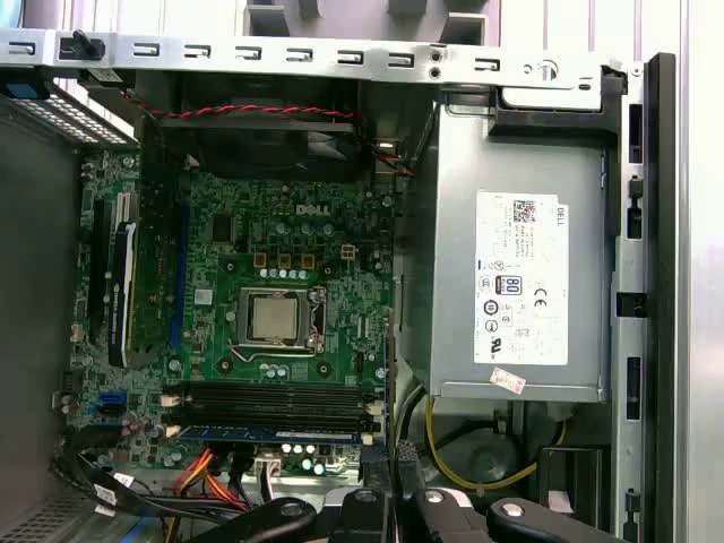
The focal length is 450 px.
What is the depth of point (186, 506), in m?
0.28
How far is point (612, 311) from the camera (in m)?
0.20
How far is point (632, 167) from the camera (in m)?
0.20
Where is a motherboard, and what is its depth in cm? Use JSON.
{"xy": [232, 304], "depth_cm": 34.3}
